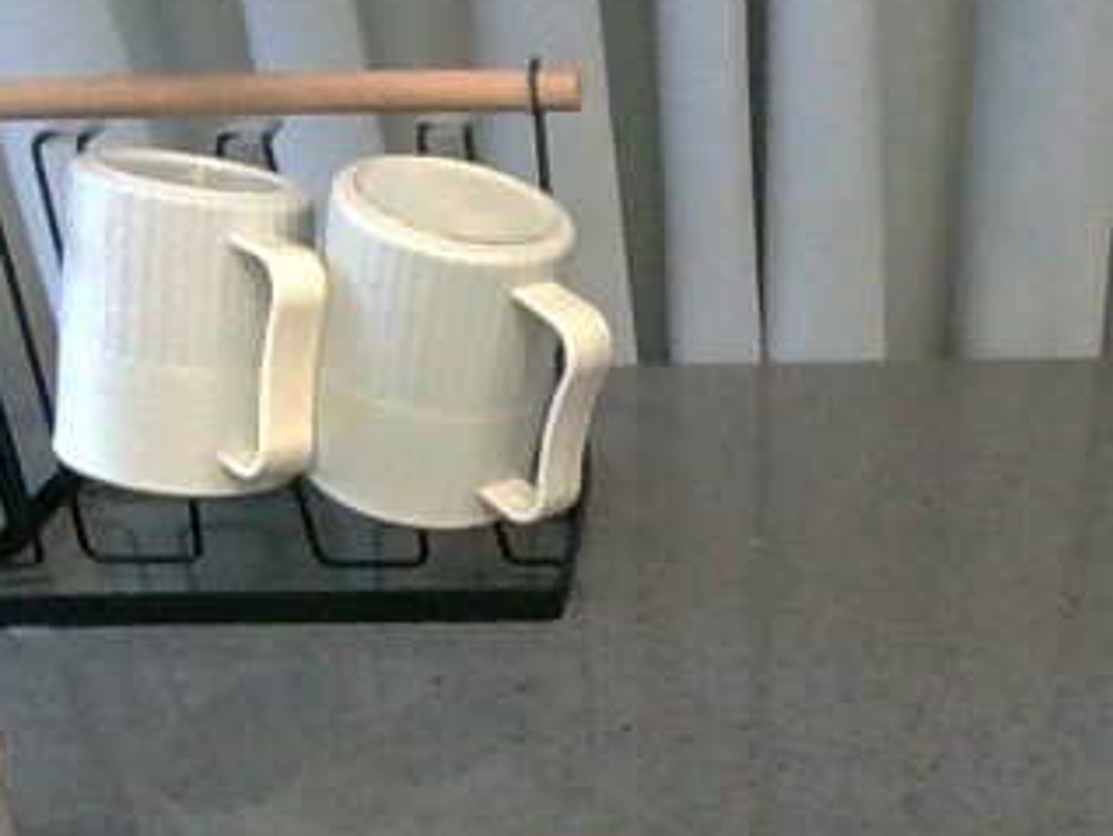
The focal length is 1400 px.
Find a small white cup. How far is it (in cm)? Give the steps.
Location: (190, 267)
Endpoints: (177, 495), (203, 157)
Apparent span = √((203 - 177)² + (495 - 157)²) = 339 px
Actual span ≈ 11.3 cm
Distance = focal length · actual span / apparent span = 1400 · 11.3 / 339 = 46.7 cm
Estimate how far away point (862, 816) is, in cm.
40.5
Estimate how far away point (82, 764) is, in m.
0.435
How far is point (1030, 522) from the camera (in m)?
0.561
